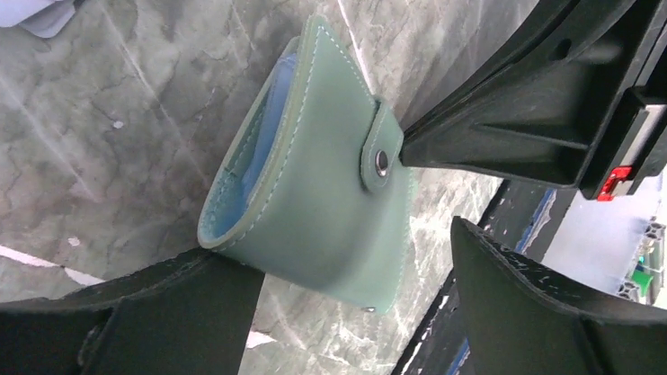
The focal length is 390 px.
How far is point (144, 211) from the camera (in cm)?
12.2
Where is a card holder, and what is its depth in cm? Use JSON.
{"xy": [309, 221], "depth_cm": 11.2}
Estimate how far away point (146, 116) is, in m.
0.116
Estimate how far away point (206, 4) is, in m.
0.119
